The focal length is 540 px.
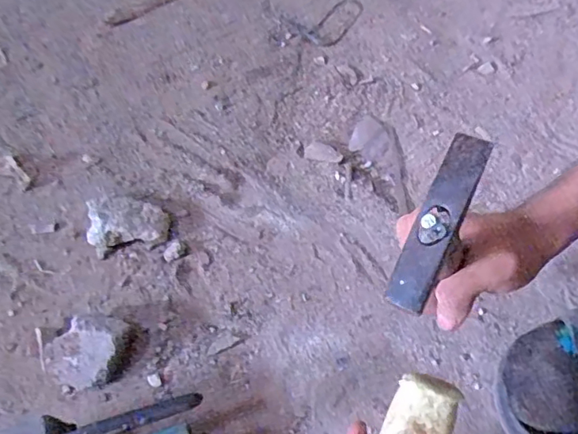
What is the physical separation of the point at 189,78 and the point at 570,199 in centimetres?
47.7

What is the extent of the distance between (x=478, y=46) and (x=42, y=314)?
59.0 centimetres

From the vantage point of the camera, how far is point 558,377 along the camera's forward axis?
373mm

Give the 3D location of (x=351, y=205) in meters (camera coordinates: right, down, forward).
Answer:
(0.065, -0.012, 0.564)

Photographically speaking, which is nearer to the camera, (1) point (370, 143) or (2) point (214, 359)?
(2) point (214, 359)

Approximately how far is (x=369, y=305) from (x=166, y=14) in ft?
1.576

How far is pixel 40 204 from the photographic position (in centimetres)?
58.7

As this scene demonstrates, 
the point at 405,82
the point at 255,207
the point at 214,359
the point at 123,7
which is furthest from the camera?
the point at 123,7

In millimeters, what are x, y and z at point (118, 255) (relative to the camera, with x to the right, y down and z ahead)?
(-172, 39, 547)

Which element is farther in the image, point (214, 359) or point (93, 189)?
point (93, 189)

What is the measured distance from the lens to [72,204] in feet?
1.921

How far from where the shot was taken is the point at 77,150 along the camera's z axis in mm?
627

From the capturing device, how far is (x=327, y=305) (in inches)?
20.12

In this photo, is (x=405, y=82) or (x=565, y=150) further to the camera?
(x=405, y=82)

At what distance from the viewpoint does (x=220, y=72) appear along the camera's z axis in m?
0.674

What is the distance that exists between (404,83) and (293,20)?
0.182 m

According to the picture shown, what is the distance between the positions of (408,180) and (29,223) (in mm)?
405

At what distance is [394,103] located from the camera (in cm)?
64.1

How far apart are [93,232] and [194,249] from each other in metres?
0.099

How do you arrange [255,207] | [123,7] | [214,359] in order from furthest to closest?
1. [123,7]
2. [255,207]
3. [214,359]

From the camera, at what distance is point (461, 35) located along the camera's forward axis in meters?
0.697

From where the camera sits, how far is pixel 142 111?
0.656 meters

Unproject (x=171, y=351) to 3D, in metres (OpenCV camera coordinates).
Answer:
(-0.107, 0.122, 0.495)
